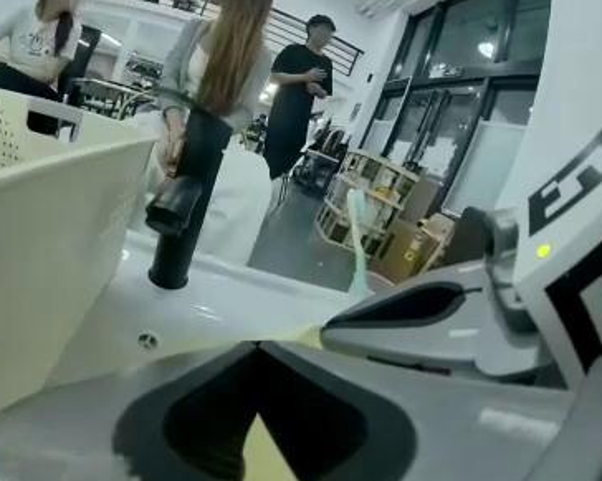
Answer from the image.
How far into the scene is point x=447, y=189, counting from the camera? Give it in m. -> From where the picture was taken, point x=447, y=189 is about 2.87 m away.
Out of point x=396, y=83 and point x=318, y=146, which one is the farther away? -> Of the two, point x=396, y=83 and point x=318, y=146, the farther is point x=318, y=146.
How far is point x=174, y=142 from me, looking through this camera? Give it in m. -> The distance between the lens and point x=174, y=142 is 0.68 m.
